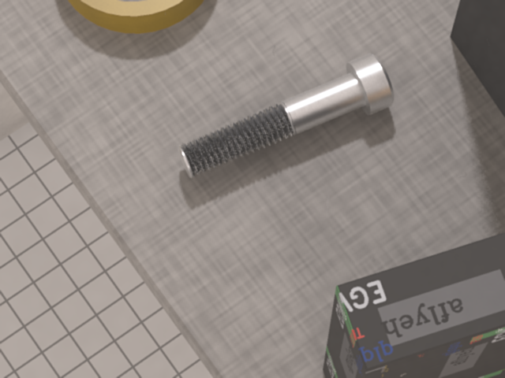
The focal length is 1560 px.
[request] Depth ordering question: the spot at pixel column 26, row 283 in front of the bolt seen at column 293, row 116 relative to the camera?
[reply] No
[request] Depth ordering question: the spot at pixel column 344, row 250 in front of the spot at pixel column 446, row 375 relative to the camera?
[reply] No
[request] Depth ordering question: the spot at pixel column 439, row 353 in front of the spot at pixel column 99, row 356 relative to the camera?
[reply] Yes
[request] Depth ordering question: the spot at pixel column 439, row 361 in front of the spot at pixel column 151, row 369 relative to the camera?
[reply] Yes
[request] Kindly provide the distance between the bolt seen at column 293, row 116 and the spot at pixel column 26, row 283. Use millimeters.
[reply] 987 mm
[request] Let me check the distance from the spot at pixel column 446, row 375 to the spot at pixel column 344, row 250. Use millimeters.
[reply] 139 mm
